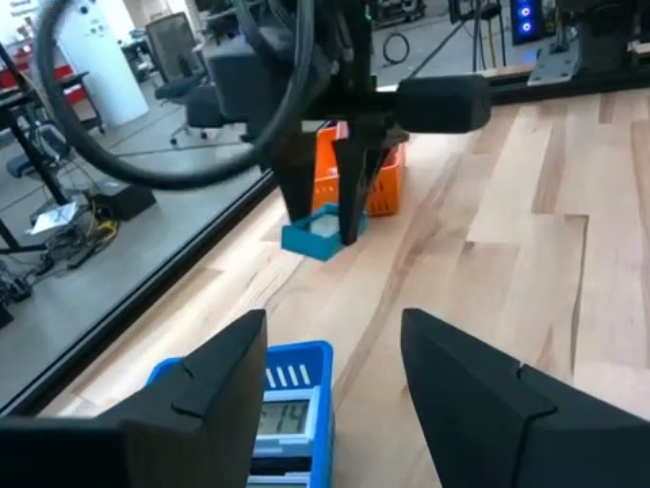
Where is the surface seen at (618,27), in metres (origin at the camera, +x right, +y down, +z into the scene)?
(0.342, -0.253, 0.535)

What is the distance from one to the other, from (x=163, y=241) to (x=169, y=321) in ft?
7.633

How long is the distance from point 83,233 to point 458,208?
3133 mm

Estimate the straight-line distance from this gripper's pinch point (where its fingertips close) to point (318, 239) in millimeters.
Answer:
165

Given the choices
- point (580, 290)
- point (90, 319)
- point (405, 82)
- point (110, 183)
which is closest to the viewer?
point (405, 82)

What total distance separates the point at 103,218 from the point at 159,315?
3.092 metres

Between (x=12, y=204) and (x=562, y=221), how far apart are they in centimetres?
443.7

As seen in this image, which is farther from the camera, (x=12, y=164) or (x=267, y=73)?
(x=12, y=164)

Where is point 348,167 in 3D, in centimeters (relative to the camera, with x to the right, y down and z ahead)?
(1.4, -4.5, 26.4)

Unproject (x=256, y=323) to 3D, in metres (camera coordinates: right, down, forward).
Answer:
(-0.015, 0.017, 0.093)

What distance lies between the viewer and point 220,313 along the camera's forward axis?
1.285 feet

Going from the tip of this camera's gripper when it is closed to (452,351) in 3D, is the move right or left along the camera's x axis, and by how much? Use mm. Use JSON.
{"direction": "right", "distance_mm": 20}

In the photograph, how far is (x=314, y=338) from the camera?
33.2 cm

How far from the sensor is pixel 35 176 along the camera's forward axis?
3.380m

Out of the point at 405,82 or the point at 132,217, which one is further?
the point at 132,217

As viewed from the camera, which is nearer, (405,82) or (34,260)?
(405,82)

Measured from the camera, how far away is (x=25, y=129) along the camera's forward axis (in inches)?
121.27

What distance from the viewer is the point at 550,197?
15.93 inches

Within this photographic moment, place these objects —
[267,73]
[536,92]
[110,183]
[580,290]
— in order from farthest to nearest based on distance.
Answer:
[110,183] → [536,92] → [580,290] → [267,73]

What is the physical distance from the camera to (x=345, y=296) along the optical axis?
0.365m

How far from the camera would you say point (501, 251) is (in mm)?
359

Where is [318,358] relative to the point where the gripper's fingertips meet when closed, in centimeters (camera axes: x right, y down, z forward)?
(-0.7, 4.3, 13.3)

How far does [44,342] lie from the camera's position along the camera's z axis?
6.618 feet

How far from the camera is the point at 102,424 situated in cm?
3.3

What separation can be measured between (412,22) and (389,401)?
5.857m

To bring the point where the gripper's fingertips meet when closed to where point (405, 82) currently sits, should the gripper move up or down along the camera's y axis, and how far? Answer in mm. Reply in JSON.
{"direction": "up", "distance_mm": 103}

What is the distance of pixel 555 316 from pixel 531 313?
14 millimetres
